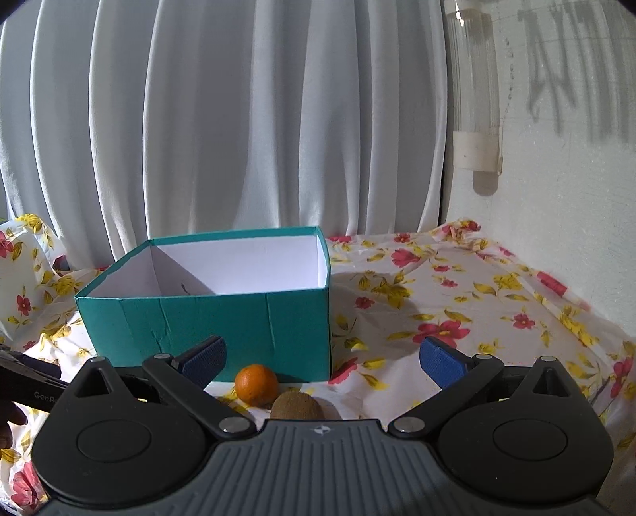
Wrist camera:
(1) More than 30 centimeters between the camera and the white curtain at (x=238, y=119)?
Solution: yes
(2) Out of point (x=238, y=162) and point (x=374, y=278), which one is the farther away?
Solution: point (x=238, y=162)
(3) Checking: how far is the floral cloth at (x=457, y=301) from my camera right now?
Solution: 42.7 centimeters
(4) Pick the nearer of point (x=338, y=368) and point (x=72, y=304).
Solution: point (x=338, y=368)
